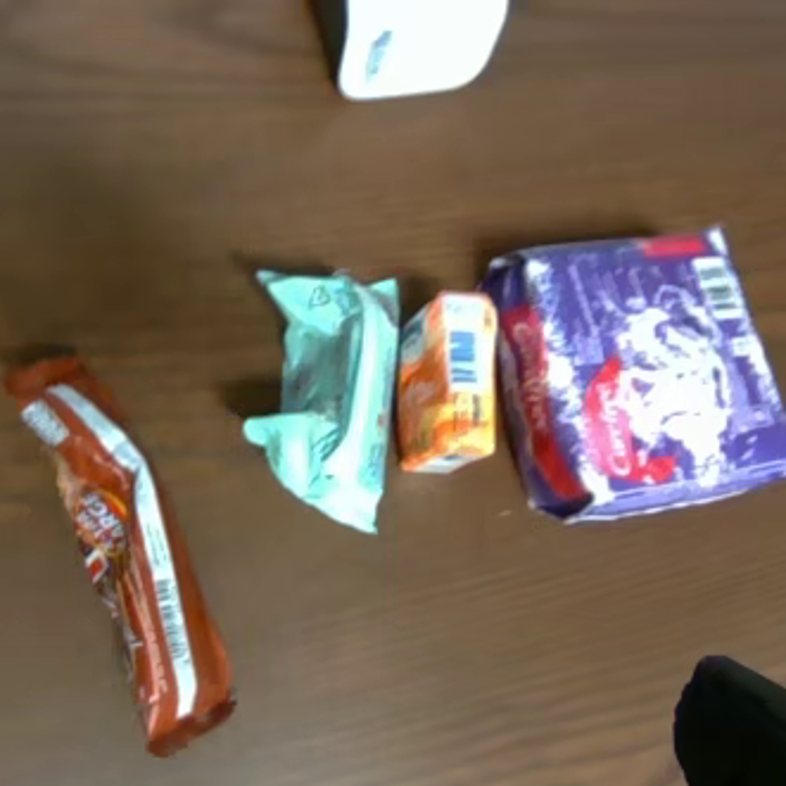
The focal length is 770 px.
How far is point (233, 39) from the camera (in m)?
0.419
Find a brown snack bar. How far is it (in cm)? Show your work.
Location: (119, 509)
Edges: (54, 360), (199, 732)
Apparent span = √((199 - 54)² + (732 - 360)²) = 399 px
Actual span ≈ 16.6 cm
Depth = focal length × actual span / apparent span = 770 × 16.6 / 399 = 32.0 cm
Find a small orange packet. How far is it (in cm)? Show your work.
Location: (447, 381)
Edges: (446, 293), (446, 471)
Apparent span = 471 - 293 = 178 px
Actual span ≈ 7.9 cm
Depth = focal length × actual span / apparent span = 770 × 7.9 / 178 = 34.2 cm
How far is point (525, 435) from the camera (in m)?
0.361
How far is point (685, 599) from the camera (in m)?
0.389
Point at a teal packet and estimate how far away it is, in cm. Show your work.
Location: (326, 438)
Edges: (311, 505), (330, 275)
Apparent span = √((330 - 311)² + (505 - 275)²) = 231 px
Actual span ≈ 10.2 cm
Depth = focal length × actual span / apparent span = 770 × 10.2 / 231 = 34.0 cm
